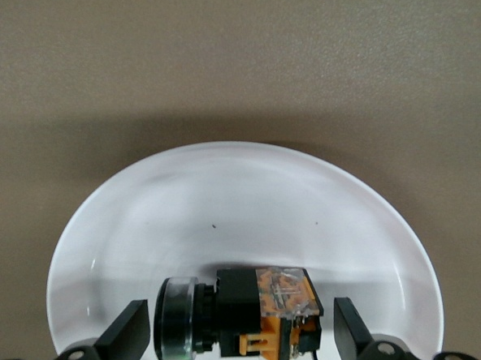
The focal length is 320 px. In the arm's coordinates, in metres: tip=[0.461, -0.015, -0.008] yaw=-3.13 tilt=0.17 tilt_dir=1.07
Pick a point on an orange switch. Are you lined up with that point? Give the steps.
Orange switch: pixel (240, 315)
Where the gripper would land: (241, 304)
Offset right in the picture ≈ 0.004 m
Offset up in the picture ≈ 0.019 m (as if seen from straight overhead; perspective puts the point's pixel below the landing spot)
Picture right, in the arm's axes = (cos(yaw), sin(yaw)) = (cos(-3.13), sin(-3.13)) = (-1.000, -0.012)
Picture up, in the arm's axes = (-sin(yaw), cos(yaw)) = (0.012, -1.000)
Move = offset right * picture right + offset up * picture up = 0.004 * (-1.000, -0.012) + 0.019 * (0.012, -1.000) = (-0.004, -0.019) m
Target = tip + move = (0.461, -0.015) + (-0.004, -0.019) = (0.457, -0.034) m
Distance to move = sqrt((-0.004)^2 + (-0.019)^2) = 0.019 m
Lined up (within 0.02 m)? 0.019 < 0.02, so yes
